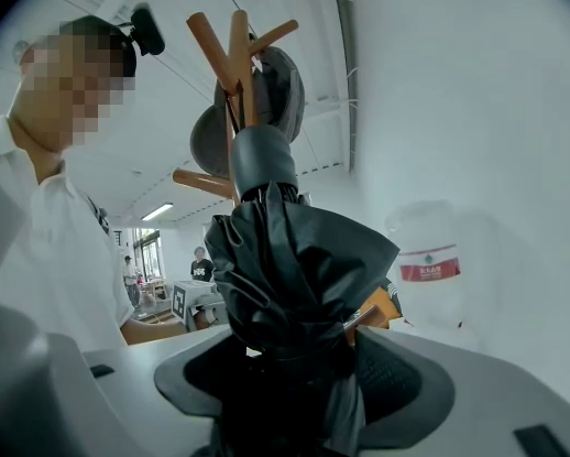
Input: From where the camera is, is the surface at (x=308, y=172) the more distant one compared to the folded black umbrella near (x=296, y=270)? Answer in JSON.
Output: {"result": true}
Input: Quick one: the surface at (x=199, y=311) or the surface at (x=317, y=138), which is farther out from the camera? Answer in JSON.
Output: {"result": "surface at (x=317, y=138)"}
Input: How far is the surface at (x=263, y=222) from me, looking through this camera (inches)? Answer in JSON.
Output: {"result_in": 3.7}
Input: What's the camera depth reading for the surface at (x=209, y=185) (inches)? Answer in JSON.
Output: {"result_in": 6.0}
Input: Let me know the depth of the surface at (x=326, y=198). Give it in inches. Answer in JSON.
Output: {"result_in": 142.5}
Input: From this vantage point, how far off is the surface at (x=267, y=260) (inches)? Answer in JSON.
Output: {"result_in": 3.5}
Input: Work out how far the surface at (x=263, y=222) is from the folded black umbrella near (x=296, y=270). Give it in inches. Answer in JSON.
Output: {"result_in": 1.3}
